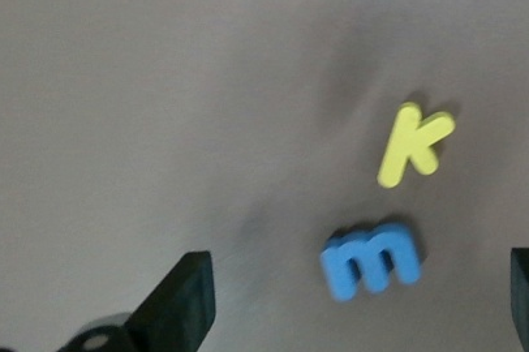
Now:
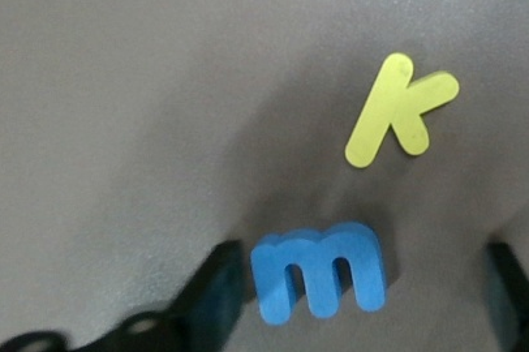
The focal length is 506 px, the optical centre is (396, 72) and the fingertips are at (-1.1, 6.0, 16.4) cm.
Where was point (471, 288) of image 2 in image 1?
[478, 261]
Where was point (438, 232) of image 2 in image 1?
[451, 224]
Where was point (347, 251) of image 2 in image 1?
[389, 244]
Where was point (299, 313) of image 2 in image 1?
[359, 290]
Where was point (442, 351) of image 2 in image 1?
[462, 304]
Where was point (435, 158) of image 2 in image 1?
[443, 174]
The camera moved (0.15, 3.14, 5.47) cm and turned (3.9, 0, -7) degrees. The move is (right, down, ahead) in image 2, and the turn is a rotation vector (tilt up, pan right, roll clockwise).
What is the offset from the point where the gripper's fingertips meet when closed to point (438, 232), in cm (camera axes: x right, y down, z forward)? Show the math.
Match in image 1: (451, 224)
Lens distortion: small
Without the rotation = (451, 224) rotated by (-3.9, 0, 7) degrees = (431, 268)
Disparity in y = 268 - 232 = 36 px
Pixels from centre = 268 - 72 = 196 px
Depth = (focal length * move down - pixels from centre * move ahead) / disparity = (506 * 3.14 - 196 * 5.47) / 36 = (1588.84 - 1072.12) / 36 = 516.72 / 36 = 14.4 cm
Right of the camera = (x - centre x) * depth / focal length = (438 - 396) * 14.4 / 506 = 1.2 cm
Down from the camera = (y - centre y) * depth / focal length = (232 - 72) * 14.4 / 506 = 4.6 cm
Offset = (right, down, depth) - fingertips = (1.2, 4.6, 14.4) - (-1.1, 6.0, 16.4) = (2.3, -1.4, -2.0) cm
Is that point where the fingertips would close? maybe
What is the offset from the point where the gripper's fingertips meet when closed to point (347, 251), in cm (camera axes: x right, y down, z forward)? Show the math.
Match in image 1: (389, 244)
Lens distortion: small
Without the rotation = (389, 244) rotated by (-3.9, 0, 7) degrees = (365, 281)
Disparity in y = 281 - 251 = 30 px
Pixels from centre = 281 - 72 = 209 px
Depth = (focal length * move down - pixels from centre * move ahead) / disparity = (506 * 3.14 - 209 * 5.47) / 30 = (1588.84 - 1143.23) / 30 = 445.61 / 30 = 14.9 cm
Right of the camera = (x - centre x) * depth / focal length = (347 - 396) * 14.9 / 506 = -1.4 cm
Down from the camera = (y - centre y) * depth / focal length = (251 - 72) * 14.9 / 506 = 5.3 cm
Offset = (right, down, depth) - fingertips = (-1.4, 5.3, 14.9) - (-1.1, 6.0, 16.4) = (-0.3, -0.7, -1.5) cm
Is that point where the fingertips would close? yes
